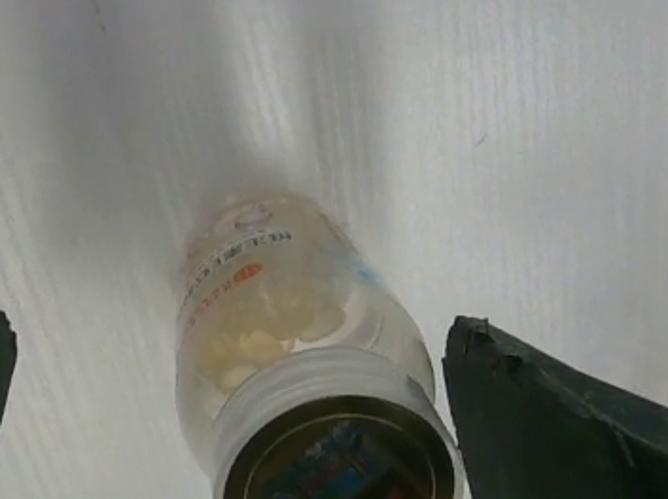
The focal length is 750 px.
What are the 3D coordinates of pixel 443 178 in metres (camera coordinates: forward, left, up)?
(0.201, -0.028, 0.019)

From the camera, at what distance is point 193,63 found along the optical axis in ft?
0.59

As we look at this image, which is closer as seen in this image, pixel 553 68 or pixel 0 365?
pixel 0 365

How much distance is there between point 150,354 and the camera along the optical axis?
0.658 feet

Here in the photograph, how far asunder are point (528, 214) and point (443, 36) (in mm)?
54

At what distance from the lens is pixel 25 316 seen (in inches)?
7.49

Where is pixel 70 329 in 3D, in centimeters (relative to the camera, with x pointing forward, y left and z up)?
(19.4, 7.1, -2.2)

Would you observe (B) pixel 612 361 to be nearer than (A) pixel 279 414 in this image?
No

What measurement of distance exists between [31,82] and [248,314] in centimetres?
8.8

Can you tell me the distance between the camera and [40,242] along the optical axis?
0.18 meters

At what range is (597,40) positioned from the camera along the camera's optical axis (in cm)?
19.8

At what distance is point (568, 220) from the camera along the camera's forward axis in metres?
0.21

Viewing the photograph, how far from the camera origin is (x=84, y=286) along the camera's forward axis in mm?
191

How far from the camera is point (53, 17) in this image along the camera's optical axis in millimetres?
169

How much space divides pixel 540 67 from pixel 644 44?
0.03 meters

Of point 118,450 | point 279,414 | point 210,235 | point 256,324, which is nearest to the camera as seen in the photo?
point 279,414

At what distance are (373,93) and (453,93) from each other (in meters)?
0.02
